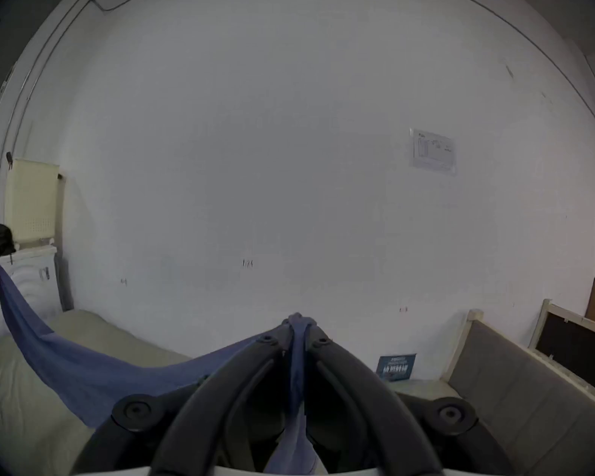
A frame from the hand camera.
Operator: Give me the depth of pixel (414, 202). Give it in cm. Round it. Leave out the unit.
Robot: 72
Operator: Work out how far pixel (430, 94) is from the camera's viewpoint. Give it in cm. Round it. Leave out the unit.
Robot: 69
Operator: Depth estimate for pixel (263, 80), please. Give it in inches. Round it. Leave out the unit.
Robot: 28
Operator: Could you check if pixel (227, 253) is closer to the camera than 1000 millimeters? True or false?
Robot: True
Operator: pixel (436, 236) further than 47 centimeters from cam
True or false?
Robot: True
